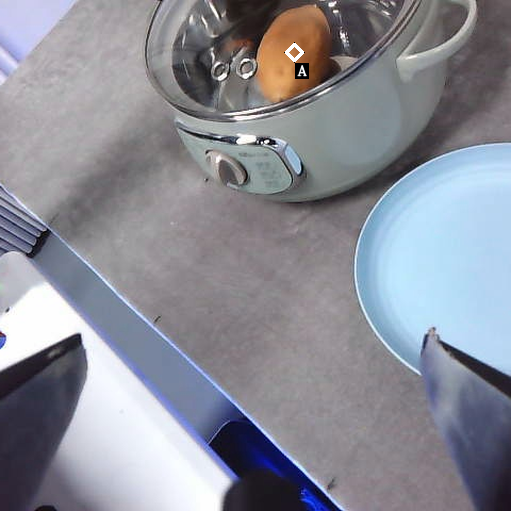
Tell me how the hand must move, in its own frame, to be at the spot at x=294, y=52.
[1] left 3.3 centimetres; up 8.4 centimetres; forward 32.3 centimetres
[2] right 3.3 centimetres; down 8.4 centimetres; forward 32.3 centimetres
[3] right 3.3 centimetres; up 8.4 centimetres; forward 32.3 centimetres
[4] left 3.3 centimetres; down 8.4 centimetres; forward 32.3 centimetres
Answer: [3]
